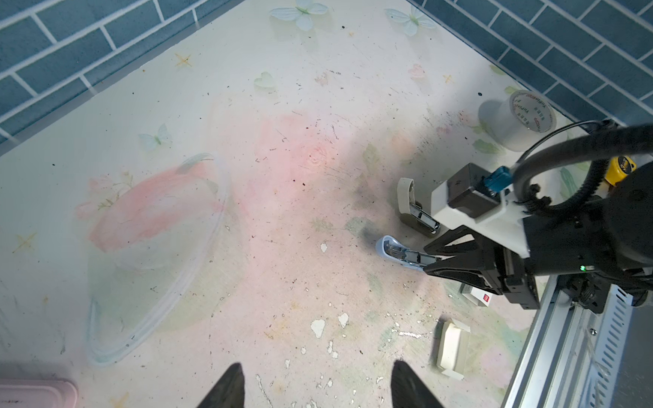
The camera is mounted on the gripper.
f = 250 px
**Question:** Which of these is closer to the viewer: the point at (291, 168) or the point at (481, 135)?
**Answer:** the point at (291, 168)

**Question:** The point at (416, 70) — depth?
**Answer:** approx. 52.7 centimetres

**Question:** Less than 80 centimetres from the camera: is that where the point at (439, 355) is?
**Answer:** yes

**Question:** Next: depth of the point at (460, 13) minus depth of the point at (488, 151).
**Answer:** approx. 13.4 centimetres

**Question:** What's the depth of the point at (174, 226) in this frame?
**Answer:** approx. 33.0 centimetres

**Question:** How far is the point at (460, 13) away from the point at (174, 226)?
**Answer:** approx. 71.9 centimetres

